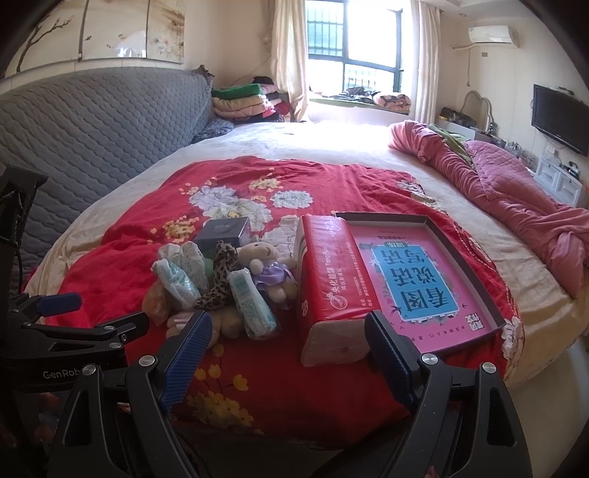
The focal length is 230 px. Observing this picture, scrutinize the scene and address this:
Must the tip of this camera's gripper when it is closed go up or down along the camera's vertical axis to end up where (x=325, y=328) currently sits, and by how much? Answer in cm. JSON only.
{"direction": "down", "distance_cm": 2.9}

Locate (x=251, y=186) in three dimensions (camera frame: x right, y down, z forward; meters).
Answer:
(-0.109, -0.185, 0.620)

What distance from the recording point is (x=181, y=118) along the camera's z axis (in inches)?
44.55

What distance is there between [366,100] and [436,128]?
212.8cm

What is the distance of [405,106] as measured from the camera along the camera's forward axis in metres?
2.345

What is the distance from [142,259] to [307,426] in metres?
0.380

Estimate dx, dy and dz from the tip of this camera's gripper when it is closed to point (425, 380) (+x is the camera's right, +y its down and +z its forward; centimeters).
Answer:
(4.9, 1.2, -6.6)

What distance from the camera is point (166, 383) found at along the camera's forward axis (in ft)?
0.206

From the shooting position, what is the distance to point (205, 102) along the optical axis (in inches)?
54.61

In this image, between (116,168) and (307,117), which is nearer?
(116,168)

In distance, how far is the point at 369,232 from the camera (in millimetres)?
428

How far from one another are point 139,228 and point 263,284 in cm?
37.4

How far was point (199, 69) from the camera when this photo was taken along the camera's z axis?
140.4 centimetres

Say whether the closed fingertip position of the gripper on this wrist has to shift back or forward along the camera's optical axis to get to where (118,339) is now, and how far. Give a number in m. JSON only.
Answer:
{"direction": "back", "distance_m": 0.035}

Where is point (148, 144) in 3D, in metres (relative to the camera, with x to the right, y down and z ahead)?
(-0.695, -0.529, 0.866)

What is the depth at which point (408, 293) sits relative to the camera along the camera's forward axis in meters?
0.308

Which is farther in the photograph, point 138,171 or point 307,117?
point 307,117

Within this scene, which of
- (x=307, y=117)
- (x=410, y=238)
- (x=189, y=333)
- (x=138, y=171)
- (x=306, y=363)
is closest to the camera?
(x=189, y=333)

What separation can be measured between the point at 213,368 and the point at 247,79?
118.38 inches

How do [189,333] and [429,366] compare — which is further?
[189,333]

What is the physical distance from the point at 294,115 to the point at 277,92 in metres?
0.360

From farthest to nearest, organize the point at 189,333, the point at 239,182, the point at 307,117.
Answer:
the point at 307,117, the point at 239,182, the point at 189,333

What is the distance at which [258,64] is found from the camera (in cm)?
206.2

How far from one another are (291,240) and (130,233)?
36.7 centimetres

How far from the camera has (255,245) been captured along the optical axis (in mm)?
293

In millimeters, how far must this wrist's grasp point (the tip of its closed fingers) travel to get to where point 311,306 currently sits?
76

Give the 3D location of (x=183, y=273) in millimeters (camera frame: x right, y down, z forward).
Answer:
(-133, 27, 263)
